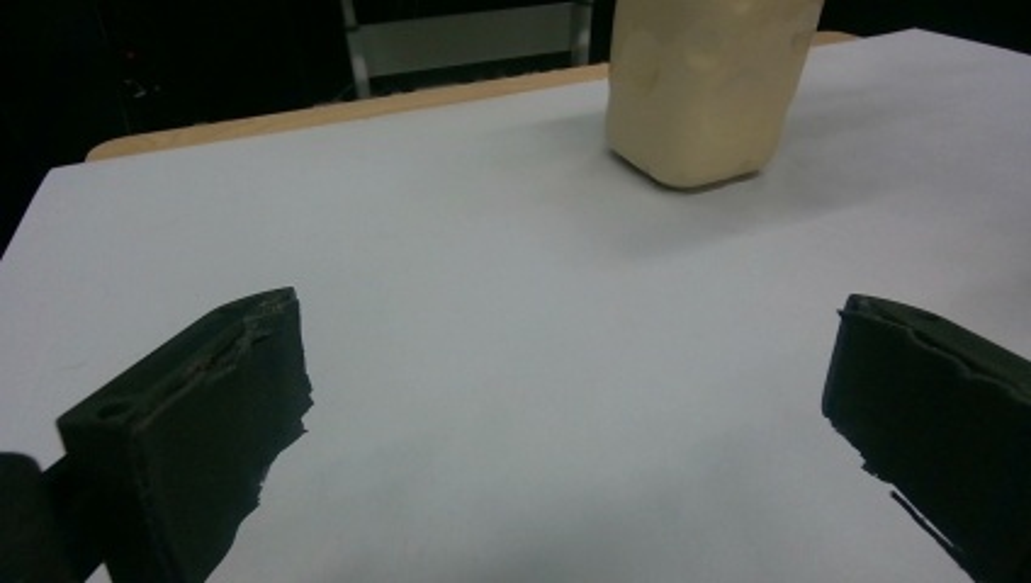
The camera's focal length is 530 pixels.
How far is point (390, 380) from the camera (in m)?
0.196
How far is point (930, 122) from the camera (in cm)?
37.4
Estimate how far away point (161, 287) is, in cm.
23.9
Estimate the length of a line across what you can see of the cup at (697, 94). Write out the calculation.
Physical size: about 9.8 cm
Edges: (609, 94), (793, 94)
Size in the image = 793 - 609 = 184 px
